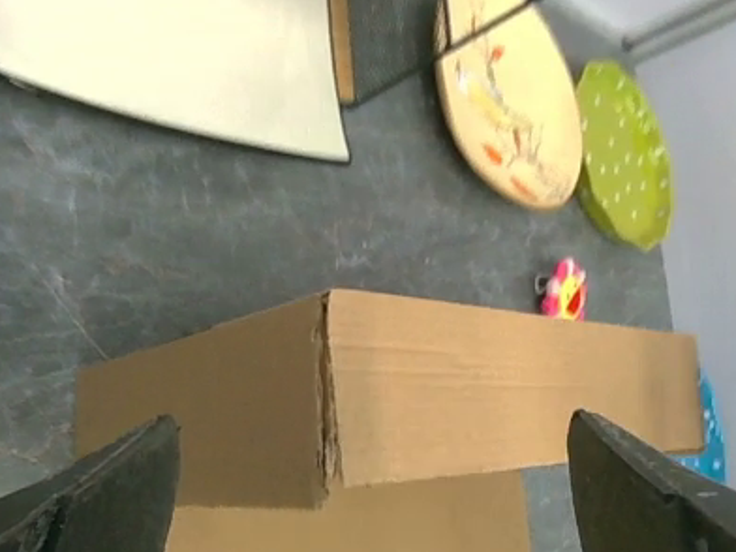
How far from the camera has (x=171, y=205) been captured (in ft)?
1.308

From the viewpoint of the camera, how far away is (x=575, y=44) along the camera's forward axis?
0.795 metres

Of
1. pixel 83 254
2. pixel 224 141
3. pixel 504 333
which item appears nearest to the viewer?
pixel 504 333

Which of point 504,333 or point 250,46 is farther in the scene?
point 250,46

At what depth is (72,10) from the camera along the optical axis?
13.76 inches

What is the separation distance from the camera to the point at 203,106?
0.389 meters

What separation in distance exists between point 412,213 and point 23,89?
266 millimetres

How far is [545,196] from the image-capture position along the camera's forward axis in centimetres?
62.6

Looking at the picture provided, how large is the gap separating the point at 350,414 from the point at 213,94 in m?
0.237

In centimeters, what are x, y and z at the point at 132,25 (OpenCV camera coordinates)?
(-11.5, -12.2, 37.1)

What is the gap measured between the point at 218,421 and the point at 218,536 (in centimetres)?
14.8

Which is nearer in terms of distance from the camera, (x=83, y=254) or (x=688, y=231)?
(x=83, y=254)

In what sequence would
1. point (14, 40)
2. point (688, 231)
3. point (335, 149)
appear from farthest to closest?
point (688, 231) → point (335, 149) → point (14, 40)

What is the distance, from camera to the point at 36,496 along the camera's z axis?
9.8cm

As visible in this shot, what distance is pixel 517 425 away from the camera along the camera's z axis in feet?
0.872

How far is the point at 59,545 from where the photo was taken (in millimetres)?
92

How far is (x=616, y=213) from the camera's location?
2.411ft

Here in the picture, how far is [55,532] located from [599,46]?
85.6cm

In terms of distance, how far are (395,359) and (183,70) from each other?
0.227 metres

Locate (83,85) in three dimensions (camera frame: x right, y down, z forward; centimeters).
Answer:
(-12.9, -8.6, 34.3)

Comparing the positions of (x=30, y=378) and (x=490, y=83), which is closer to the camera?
(x=30, y=378)

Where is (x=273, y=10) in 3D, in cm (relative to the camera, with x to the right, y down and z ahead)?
(-5.5, -15.4, 44.4)

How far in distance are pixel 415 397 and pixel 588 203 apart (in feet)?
1.675
